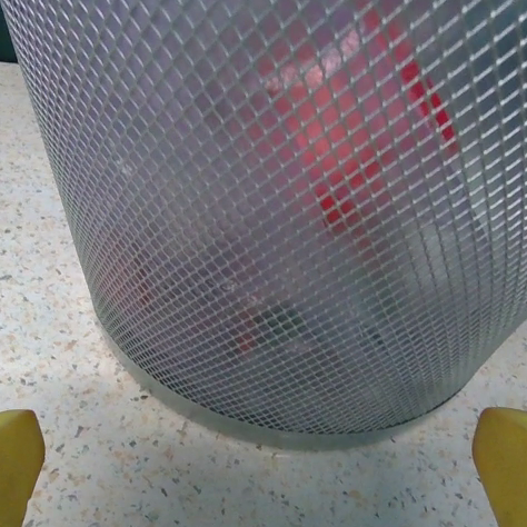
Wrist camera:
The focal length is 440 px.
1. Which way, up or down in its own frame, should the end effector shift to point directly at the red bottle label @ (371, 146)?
Up.
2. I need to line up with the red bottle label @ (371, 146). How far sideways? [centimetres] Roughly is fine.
2 centimetres right.
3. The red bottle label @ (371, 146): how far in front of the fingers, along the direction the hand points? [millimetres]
14 millimetres.
